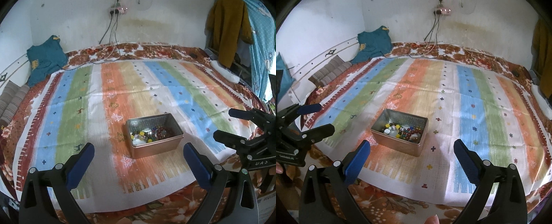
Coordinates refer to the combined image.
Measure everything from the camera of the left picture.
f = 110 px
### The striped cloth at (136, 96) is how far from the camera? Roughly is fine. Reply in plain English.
Depth: 484 mm.

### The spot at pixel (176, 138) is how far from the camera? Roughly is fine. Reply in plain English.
Depth: 266 mm.

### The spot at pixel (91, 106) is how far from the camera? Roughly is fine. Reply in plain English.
Depth: 413 mm.

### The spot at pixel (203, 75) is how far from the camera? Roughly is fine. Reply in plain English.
Depth: 765 mm.

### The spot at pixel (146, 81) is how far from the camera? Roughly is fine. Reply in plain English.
Depth: 578 mm.

